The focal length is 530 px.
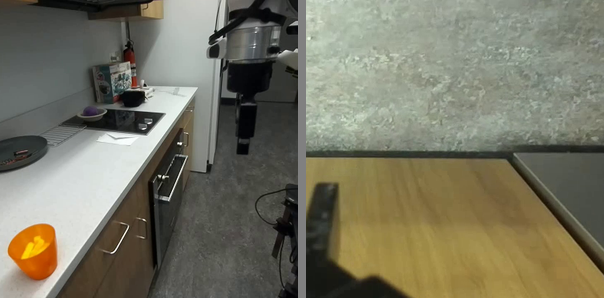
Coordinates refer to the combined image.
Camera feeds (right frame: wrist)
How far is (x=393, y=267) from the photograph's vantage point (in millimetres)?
729

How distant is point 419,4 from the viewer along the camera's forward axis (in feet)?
4.005

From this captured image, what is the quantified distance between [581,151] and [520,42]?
0.328 meters

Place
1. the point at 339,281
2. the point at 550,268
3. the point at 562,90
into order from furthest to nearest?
the point at 562,90 → the point at 550,268 → the point at 339,281

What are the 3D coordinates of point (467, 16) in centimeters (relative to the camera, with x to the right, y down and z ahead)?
(2.8, -31.1, 124.8)

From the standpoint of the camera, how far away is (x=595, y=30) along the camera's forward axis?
4.277ft

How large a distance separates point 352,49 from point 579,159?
1.874ft

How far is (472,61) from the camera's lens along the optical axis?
1285 millimetres

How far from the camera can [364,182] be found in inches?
41.25

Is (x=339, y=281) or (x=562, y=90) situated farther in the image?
(x=562, y=90)

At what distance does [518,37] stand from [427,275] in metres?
0.740

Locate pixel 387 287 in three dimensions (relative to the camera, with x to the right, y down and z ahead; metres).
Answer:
(-0.013, 0.026, 0.097)

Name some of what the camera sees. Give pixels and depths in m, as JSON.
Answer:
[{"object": "cabinet door", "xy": [445, 221], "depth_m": 0.890}]

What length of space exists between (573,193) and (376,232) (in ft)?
1.227

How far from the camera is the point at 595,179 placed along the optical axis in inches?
42.50

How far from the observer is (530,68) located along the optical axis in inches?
51.67

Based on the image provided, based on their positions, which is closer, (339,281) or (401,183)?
(339,281)

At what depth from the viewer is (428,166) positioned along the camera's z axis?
1.172 m
